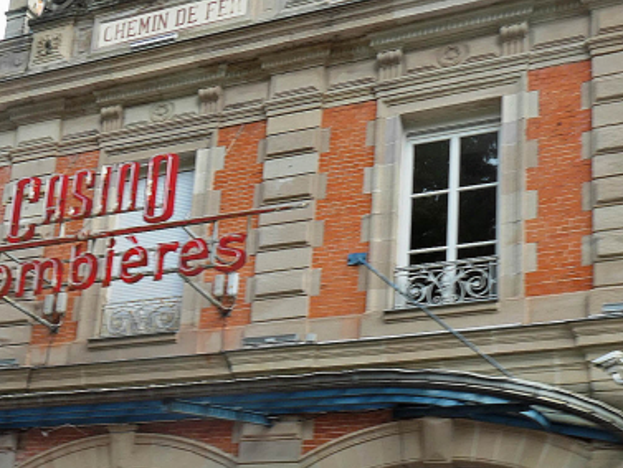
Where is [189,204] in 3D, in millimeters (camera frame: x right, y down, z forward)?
(-1362, -332, 14066)

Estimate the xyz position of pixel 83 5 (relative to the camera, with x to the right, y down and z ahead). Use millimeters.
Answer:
(-2828, -2836, 15555)

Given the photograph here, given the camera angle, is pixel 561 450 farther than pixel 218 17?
No

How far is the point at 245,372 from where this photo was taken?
1249 centimetres

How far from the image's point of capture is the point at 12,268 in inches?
546

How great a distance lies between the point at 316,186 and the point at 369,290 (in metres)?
1.38

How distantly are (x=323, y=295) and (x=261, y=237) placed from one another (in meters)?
0.98

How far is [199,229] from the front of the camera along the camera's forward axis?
13665mm

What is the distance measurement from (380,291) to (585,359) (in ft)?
7.07

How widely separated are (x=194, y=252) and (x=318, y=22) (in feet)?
9.18

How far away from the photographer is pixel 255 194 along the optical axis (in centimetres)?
1352

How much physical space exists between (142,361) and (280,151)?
266 cm

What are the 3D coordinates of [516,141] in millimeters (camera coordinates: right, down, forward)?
(1973, -896, 12492)

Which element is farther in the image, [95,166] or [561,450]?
[95,166]

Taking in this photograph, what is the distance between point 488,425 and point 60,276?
4.90 m

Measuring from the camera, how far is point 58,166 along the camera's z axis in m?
14.8

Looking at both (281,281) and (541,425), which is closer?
(541,425)

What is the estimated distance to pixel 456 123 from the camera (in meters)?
13.1

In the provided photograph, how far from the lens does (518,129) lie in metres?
12.5

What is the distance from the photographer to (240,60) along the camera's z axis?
554 inches

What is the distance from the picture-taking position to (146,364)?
42.5ft
